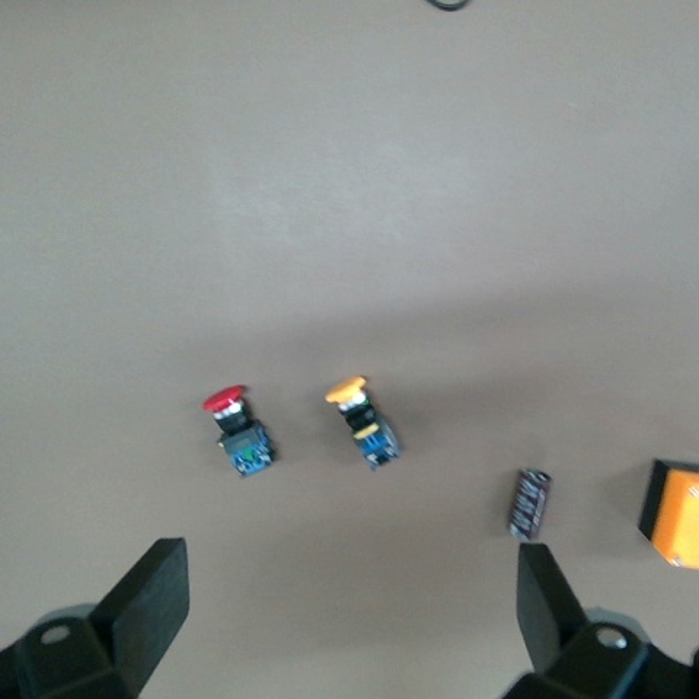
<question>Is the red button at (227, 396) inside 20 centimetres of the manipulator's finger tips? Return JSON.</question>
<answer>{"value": false}</answer>
